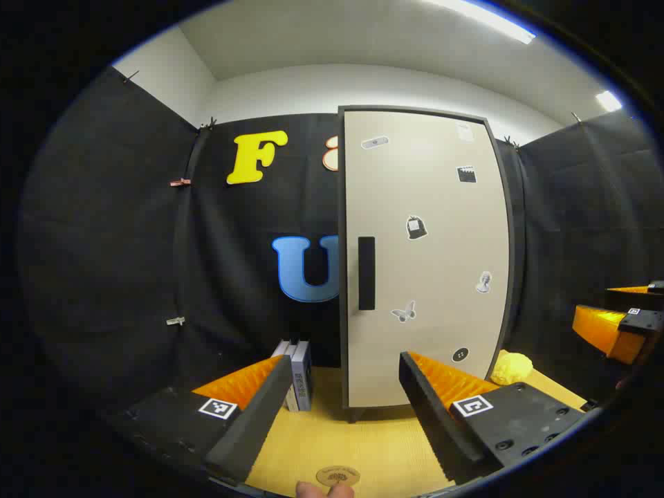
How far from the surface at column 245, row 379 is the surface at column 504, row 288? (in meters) 0.495
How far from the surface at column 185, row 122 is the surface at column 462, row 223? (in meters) 1.263
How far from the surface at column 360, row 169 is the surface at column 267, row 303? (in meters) 0.731
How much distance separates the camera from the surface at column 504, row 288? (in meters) 0.362
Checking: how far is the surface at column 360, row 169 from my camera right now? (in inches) 16.8
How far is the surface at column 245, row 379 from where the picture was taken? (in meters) 0.103
